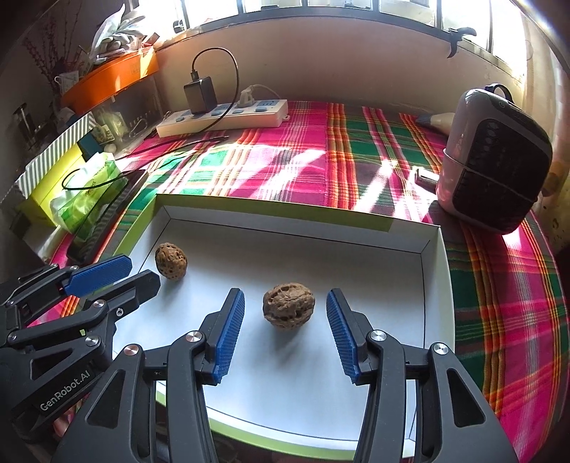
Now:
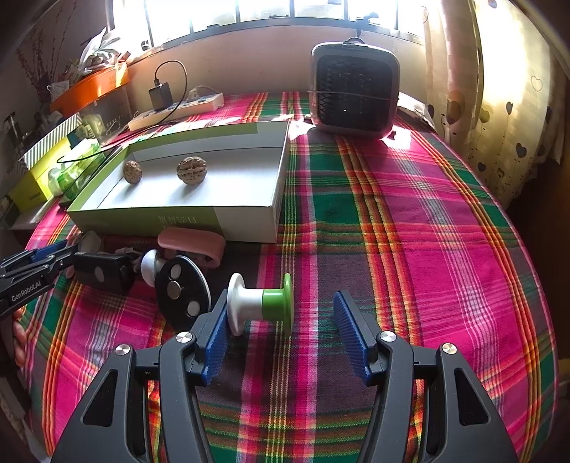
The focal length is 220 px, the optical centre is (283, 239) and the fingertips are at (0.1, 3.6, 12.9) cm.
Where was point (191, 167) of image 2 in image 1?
[293, 316]
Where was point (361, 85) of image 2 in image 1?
[513, 171]
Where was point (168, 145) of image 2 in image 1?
[228, 213]
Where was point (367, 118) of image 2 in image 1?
[504, 215]
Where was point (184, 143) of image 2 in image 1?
[255, 216]
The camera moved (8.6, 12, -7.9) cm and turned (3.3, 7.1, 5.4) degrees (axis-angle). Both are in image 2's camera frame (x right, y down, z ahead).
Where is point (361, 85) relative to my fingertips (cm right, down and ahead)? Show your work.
In image 1: (513, 171)
Lens distortion: too large to triangulate
Estimated depth ≈ 20.3 cm
Right of the camera ≈ 9.3 cm
Down from the camera ≈ -18.4 cm
From the fingertips = (right, down, depth) - fingertips = (9.3, -18.4, 20.3) - (0.1, 3.6, 12.9) = (9.2, -22.0, 7.4) cm
Would the fingertips close on that exact spot? no
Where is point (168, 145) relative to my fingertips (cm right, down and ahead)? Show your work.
In image 1: (228, 213)
Lens distortion: too large to triangulate
Estimated depth ≈ 24.8 cm
Right of the camera ≈ -15.5 cm
Down from the camera ≈ -12.6 cm
From the fingertips = (right, down, depth) - fingertips = (-15.5, -12.6, 24.8) - (0.1, 3.6, 12.9) = (-15.6, -16.2, 11.9) cm
Would the fingertips close on that exact spot? no
